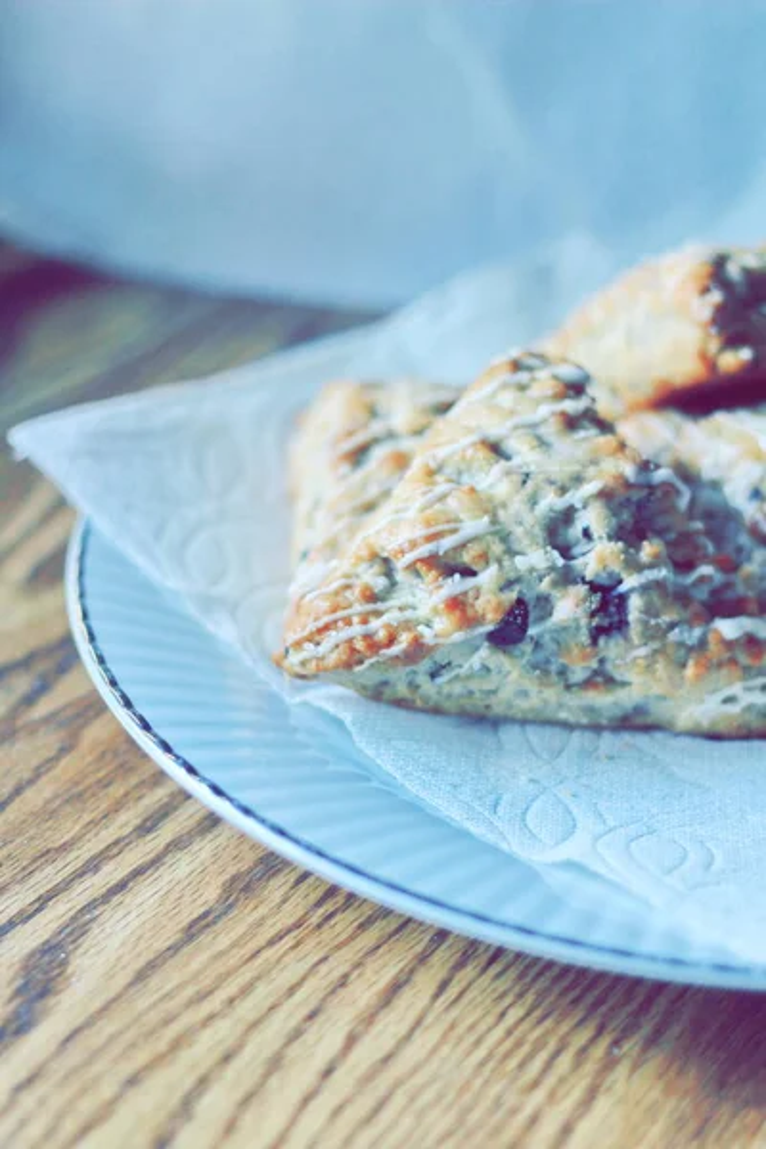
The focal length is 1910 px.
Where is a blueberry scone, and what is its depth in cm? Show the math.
Position in the image: (353, 462)
Edge pixels: (293, 586), (403, 380)
Span in pixels = sqrt((403 - 293)^2 + (586 - 380)^2) = 234 px
True span: about 4.4 cm
Distance = focal length * true span / span in pixels = 1910 * 4.4 / 234 = 35.9 cm
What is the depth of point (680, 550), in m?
0.32
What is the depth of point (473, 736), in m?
0.32
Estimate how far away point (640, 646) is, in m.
0.32
